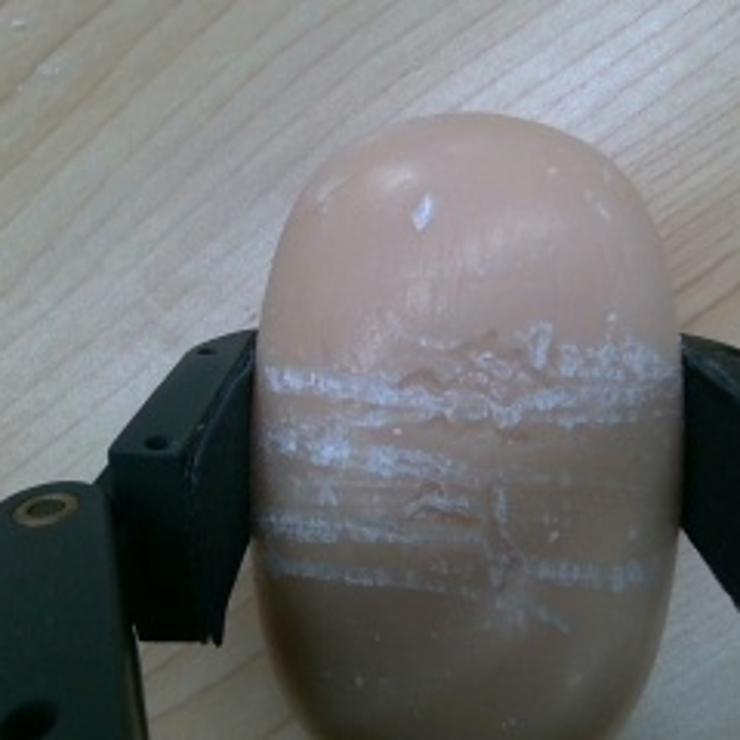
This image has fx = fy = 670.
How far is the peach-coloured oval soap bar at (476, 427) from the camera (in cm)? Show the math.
True span ≈ 5.1 cm
Endpoints: (254, 427), (679, 427)
Span in the image = 679 - 254 = 425 px
Distance = focal length · true span / span in the image = 670 · 5.1 / 425 = 8.0 cm
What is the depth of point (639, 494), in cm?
7.6
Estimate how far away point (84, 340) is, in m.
0.12
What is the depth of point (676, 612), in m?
0.12
